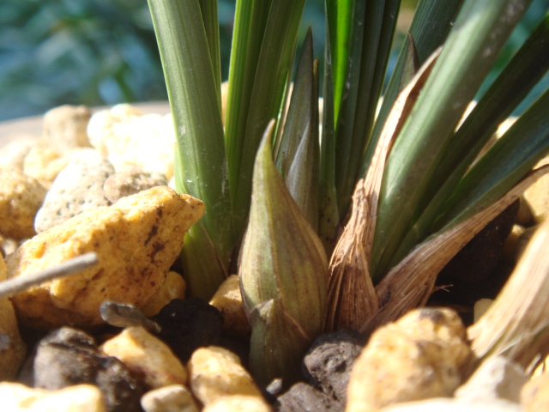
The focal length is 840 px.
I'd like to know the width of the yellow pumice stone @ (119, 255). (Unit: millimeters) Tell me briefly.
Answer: Measured across, the yellow pumice stone @ (119, 255) comes to 13 mm.
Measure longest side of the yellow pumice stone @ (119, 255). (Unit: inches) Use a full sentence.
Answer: The longest visible dimension of the yellow pumice stone @ (119, 255) is 1.0 in.
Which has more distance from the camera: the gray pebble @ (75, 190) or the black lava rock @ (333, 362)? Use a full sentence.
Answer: Depth comparison of the black lava rock @ (333, 362) and the gray pebble @ (75, 190): the farther is the gray pebble.
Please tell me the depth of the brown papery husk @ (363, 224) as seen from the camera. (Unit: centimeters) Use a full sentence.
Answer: From the viewpoint of this photo, the brown papery husk @ (363, 224) is 10.2 cm away.
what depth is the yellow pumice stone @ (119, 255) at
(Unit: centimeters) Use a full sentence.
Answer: Along the camera's viewing axis, the yellow pumice stone @ (119, 255) is 10.3 cm out.
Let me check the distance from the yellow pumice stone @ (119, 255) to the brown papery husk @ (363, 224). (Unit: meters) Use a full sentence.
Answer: The yellow pumice stone @ (119, 255) and the brown papery husk @ (363, 224) sit about 0.030 m from each other.
